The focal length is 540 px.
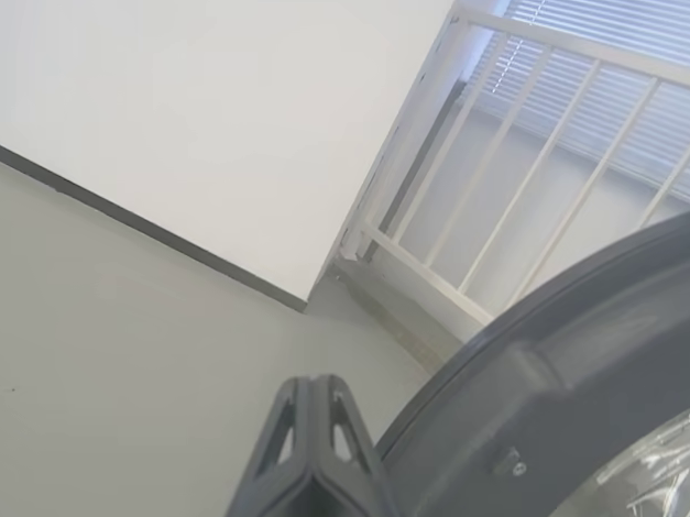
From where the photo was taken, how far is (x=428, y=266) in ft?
5.285

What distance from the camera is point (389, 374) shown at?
136.8cm

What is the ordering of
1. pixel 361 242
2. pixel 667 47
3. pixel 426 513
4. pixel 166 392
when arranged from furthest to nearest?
pixel 361 242 → pixel 667 47 → pixel 166 392 → pixel 426 513

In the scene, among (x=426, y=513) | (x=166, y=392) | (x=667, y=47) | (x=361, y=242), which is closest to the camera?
(x=426, y=513)

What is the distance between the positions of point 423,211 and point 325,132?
0.436 metres

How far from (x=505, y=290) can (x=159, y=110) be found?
1.037m

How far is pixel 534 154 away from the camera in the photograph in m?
1.444

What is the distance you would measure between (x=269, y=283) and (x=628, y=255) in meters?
1.373

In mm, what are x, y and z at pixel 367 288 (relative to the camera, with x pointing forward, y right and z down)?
(1734, 70, 101)

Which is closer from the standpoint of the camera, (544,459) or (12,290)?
(544,459)

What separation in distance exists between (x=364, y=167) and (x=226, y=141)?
38.1 cm

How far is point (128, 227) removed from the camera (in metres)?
1.555

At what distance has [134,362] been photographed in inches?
38.78

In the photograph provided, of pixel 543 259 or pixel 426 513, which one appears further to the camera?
pixel 543 259

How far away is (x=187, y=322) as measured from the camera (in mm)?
1221

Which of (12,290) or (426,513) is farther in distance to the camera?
(12,290)

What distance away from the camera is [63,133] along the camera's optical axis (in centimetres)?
147.8

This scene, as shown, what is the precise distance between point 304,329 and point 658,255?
50.44 inches

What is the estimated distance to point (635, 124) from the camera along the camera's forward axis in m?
1.279

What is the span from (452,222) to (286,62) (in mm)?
632

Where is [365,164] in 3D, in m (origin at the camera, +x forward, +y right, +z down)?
(1.406, 0.053, -0.240)

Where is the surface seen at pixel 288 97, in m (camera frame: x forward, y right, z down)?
(1.405, -0.145, -0.413)

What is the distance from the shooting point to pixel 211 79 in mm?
1411
